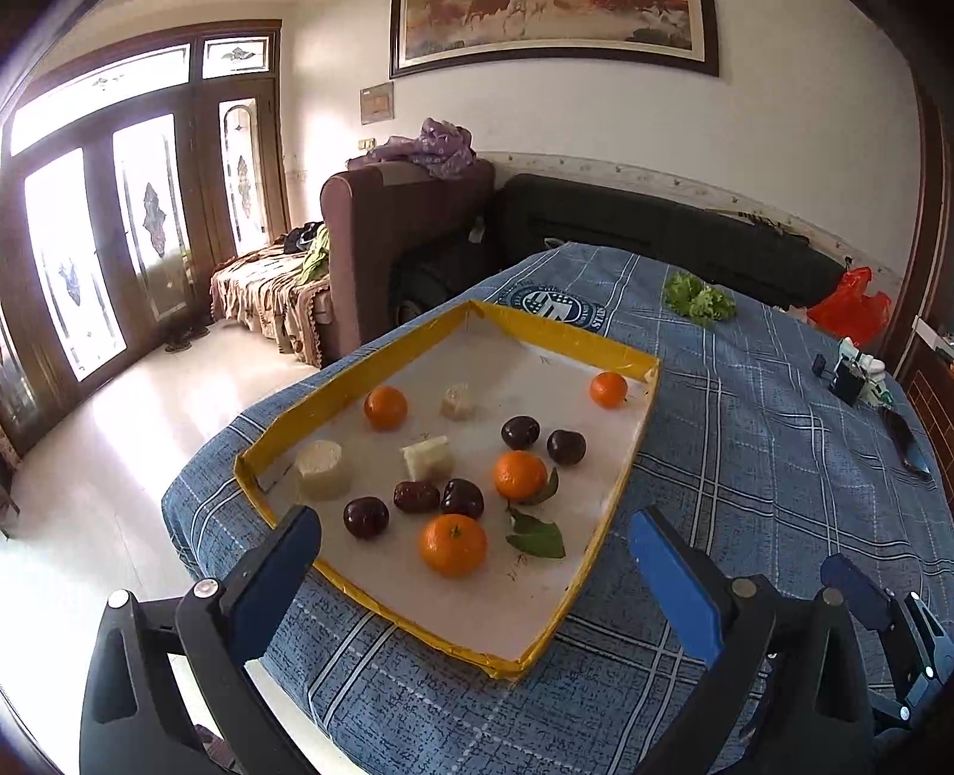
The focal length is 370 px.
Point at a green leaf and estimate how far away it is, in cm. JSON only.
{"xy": [551, 485], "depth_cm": 23.3}
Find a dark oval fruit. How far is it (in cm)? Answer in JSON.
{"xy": [365, 515], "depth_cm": 20.7}
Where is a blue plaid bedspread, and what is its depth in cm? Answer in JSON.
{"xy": [773, 477], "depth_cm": 25.4}
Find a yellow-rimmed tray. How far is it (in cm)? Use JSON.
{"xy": [498, 617], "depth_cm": 17.9}
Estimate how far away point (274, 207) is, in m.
2.562
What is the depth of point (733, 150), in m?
1.048
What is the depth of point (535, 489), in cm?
22.8
